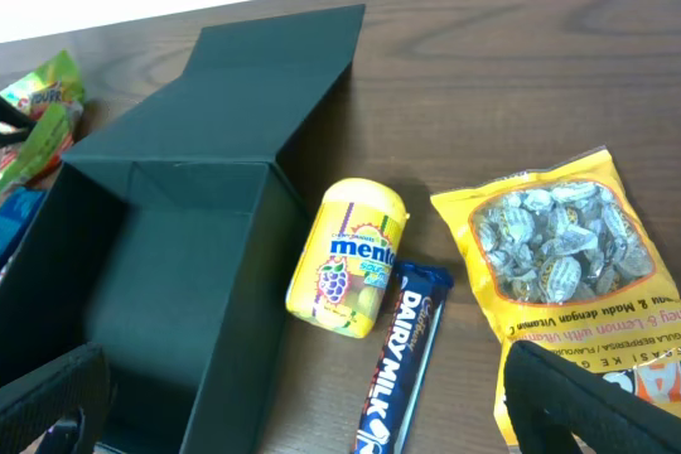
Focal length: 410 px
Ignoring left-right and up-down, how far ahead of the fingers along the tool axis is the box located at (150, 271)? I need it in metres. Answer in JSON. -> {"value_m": 0.234}
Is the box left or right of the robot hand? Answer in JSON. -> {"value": "left"}
